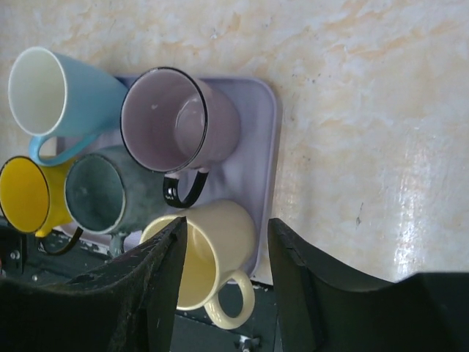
### What's the left-right separation from the fingertips to the cream cup near <220, 242> (centimetres)?
Left: 0.8 centimetres.

### Approach-axis distance from fingertips to the cream cup near <220, 242>, please. (in centimetres)
Roughly 3.0 centimetres.

